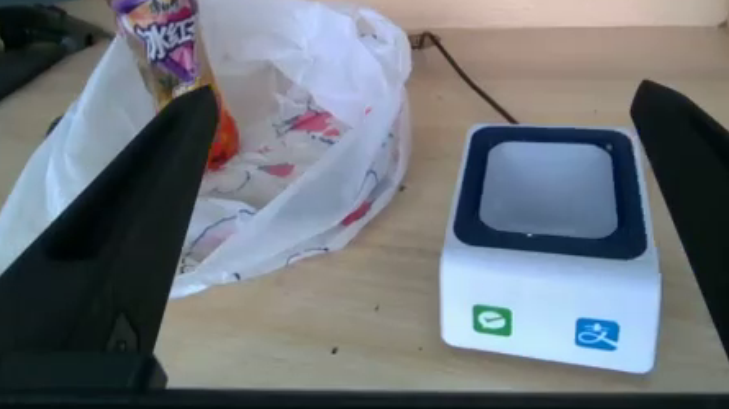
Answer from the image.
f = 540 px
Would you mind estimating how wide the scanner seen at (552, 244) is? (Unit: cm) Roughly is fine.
10
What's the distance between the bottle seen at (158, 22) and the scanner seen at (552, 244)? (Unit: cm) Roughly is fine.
31
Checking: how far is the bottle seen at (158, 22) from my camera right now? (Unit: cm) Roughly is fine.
39
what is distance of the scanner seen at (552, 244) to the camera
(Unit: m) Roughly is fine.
0.26
